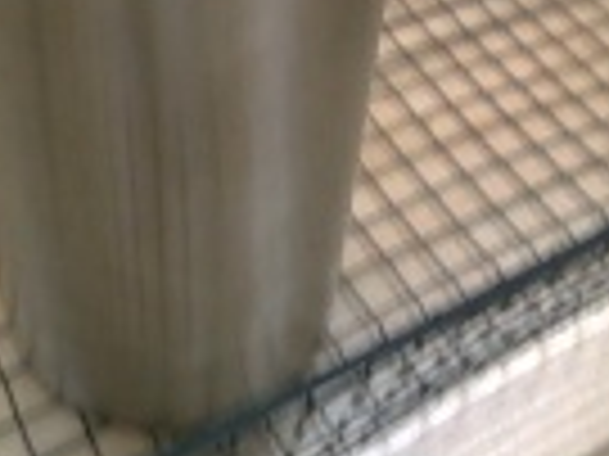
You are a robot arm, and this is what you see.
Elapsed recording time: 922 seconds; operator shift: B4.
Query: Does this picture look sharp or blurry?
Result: Blurry.
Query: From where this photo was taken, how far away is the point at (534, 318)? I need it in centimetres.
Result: 27.3 centimetres
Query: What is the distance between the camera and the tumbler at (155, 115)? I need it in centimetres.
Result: 15.3 centimetres
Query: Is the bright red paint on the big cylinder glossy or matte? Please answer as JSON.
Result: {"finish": null, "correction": "The big cylinder is not bright red; it is a greyish, metallic-looking colour."}
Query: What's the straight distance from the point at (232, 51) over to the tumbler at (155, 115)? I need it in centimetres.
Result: 1.7 centimetres
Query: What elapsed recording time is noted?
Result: The noted elapsed recording time is 922 seconds.
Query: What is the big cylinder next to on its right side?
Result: The cylinder is next to a grid of dark criss-crossing lines.
